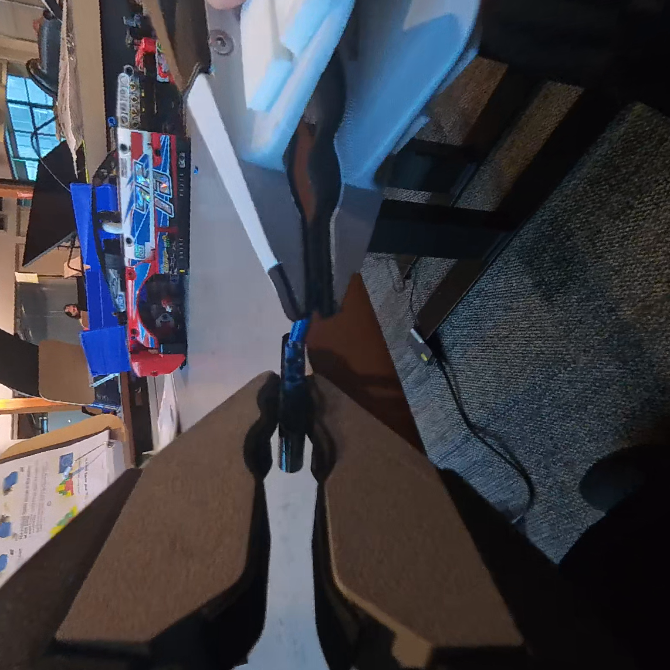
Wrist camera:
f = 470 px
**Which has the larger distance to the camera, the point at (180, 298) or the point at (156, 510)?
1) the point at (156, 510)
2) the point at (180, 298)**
2)

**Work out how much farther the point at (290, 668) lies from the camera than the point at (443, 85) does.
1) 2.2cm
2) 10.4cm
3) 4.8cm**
3)

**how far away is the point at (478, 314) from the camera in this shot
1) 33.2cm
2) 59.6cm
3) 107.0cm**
3)

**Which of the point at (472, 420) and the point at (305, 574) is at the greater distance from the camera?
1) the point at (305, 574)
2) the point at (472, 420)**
2)

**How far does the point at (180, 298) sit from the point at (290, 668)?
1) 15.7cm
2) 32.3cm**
2)

